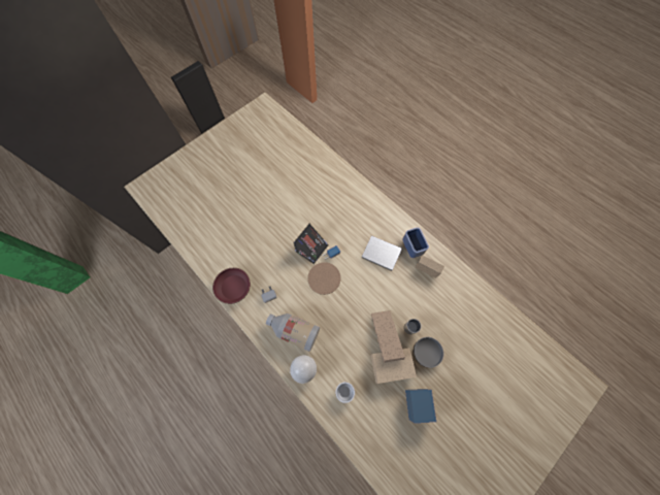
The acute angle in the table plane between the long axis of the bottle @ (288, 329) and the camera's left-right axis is 23°.
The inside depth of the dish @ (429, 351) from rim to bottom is 0.018 meters.
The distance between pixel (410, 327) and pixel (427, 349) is 0.068 meters.
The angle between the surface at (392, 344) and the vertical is 66°.
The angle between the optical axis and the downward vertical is 22°.
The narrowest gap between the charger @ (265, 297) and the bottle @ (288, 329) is 0.044 meters.
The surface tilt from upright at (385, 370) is 90°.
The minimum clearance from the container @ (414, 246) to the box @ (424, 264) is 0.010 meters.
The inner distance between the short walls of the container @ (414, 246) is 0.067 meters.
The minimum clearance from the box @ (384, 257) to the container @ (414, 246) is 0.018 meters.
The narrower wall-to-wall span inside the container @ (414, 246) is 0.041 meters.
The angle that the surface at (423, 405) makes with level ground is 0°.
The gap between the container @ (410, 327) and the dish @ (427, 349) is 0.018 meters.
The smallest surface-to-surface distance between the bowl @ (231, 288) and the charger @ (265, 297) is 0.031 meters.
